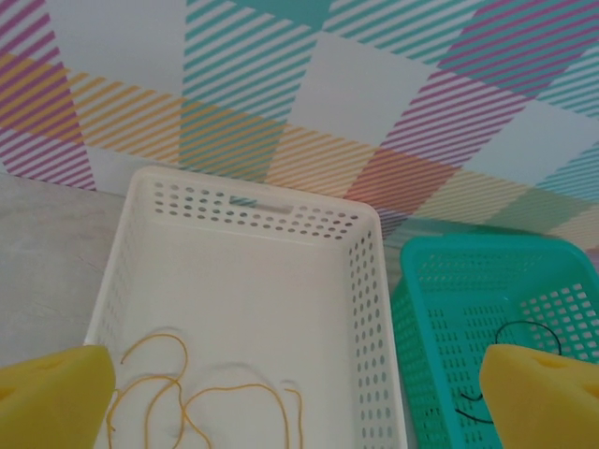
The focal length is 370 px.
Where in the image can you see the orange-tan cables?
(188,402)

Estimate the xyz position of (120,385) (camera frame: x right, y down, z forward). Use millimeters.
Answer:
(-154, 142, 323)

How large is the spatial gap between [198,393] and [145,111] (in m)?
0.255

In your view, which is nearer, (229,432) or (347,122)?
(347,122)

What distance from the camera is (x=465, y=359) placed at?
436 millimetres

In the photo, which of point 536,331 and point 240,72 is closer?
point 240,72

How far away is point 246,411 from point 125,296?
158 millimetres

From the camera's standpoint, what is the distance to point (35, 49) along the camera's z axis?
0.261 meters

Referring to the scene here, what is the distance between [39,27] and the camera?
0.247 m

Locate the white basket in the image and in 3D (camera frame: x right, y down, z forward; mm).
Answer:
(253, 187), at (-41, -38, 371)

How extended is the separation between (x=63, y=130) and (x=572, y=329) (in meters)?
0.588

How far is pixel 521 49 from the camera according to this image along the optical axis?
0.806 feet

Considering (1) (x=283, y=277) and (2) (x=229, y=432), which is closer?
(2) (x=229, y=432)

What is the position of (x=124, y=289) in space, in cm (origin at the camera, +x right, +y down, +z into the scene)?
(-15.9, 6.0, 34.3)

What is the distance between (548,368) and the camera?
0.076 meters

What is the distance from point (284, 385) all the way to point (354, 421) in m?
0.079

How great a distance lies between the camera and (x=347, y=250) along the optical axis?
444mm

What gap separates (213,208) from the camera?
0.392 m

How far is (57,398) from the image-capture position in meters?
0.073
